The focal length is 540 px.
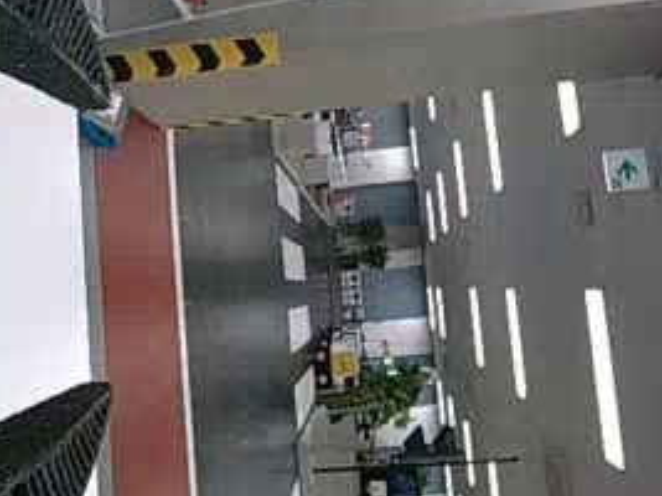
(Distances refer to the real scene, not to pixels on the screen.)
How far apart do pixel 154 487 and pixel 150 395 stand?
42.6 centimetres

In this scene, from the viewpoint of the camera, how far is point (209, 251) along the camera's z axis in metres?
3.796

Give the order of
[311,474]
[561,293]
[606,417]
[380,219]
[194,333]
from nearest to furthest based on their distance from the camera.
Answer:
1. [194,333]
2. [606,417]
3. [561,293]
4. [311,474]
5. [380,219]

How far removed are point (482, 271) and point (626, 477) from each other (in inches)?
178.21

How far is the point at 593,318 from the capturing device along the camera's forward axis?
13.040ft

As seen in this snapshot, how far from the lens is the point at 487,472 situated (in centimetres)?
905.8

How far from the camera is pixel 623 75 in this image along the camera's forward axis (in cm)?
279.4

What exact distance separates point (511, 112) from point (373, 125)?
6.681m

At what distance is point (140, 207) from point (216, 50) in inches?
35.67

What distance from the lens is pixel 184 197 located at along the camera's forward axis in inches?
132.76

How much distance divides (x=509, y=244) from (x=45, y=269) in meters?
6.271

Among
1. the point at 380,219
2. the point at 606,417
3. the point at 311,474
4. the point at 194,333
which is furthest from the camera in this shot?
the point at 380,219

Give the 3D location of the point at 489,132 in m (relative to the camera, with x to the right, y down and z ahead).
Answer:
(1.972, -1.439, 6.711)

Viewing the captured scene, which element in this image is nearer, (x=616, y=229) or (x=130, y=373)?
(x=130, y=373)

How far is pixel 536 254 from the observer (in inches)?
209.71

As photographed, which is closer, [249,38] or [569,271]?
[249,38]

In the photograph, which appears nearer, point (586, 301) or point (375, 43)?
point (375, 43)

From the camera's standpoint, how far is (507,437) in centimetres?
736.5

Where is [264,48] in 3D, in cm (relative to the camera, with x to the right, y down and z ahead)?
(-27.7, -82.3, 220.4)

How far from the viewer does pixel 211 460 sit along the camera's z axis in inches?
134.29

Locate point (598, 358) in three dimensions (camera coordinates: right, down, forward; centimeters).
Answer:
(196.1, 80.9, 395.7)

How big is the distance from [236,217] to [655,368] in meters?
3.283

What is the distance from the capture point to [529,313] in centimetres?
581.2
